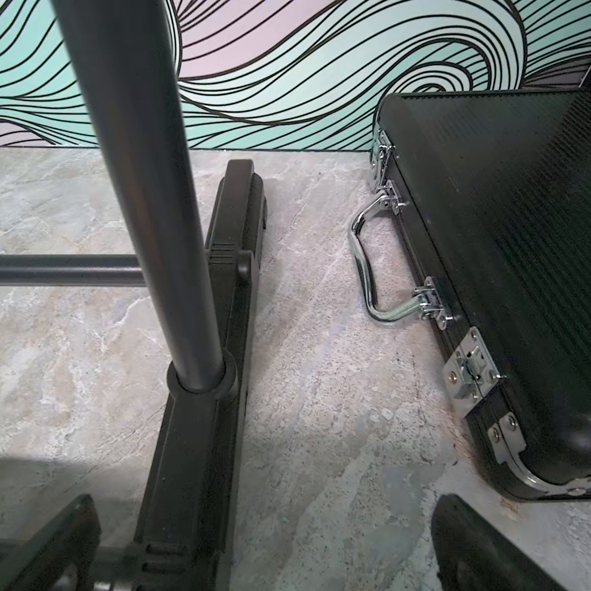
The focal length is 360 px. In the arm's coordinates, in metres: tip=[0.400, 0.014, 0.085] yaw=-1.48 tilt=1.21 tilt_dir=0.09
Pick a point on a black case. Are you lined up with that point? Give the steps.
Black case: at (578, 221)
Going straight down, the gripper lands at: (259, 578)
Gap right in the picture ≈ 0.186 m
Gap up in the picture ≈ 0.152 m
Picture right, in the arm's axes = (cos(yaw), sin(yaw)) = (cos(-1.48), sin(-1.48)) = (0.091, -0.996)
Picture up, in the arm's axes = (-sin(yaw), cos(yaw)) = (0.996, 0.091)
Move = gap right * picture right + gap up * picture up = 0.186 * (0.091, -0.996) + 0.152 * (0.996, 0.091) = (0.168, -0.171) m
Target = tip + move = (0.400, 0.014) + (0.168, -0.171) = (0.568, -0.157) m
Distance to move = sqrt(0.168^2 + (-0.171)^2) = 0.240 m
Lined up (within 0.02 m)? 0.240 >= 0.02, so no
